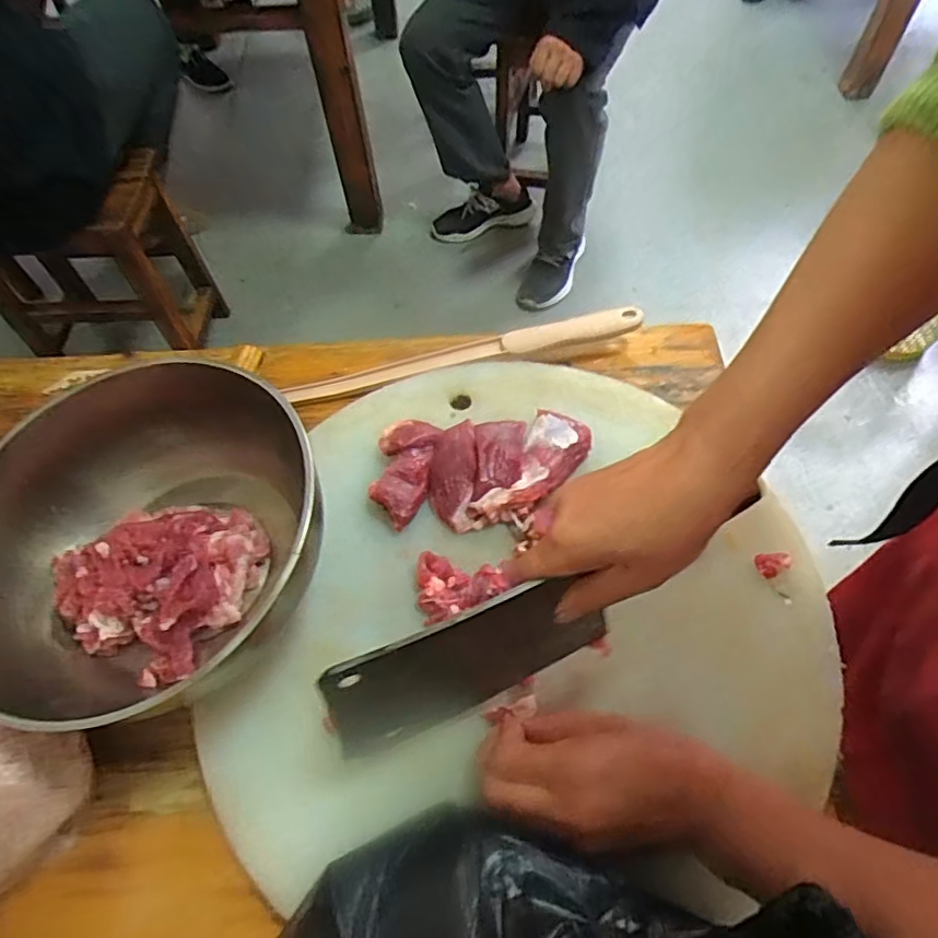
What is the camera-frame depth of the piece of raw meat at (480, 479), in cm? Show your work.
Edge pixels: (373, 482), (579, 466)
Actual size across the line of sight: about 15.2 cm
Size in pixels = sqrt((579 - 373)^2 + (482 - 466)^2) = 207 px
Focal length: about 630 px
Depth = focal length * actual size / size in pixels = 630 * 15.2 / 207 = 46.3 cm
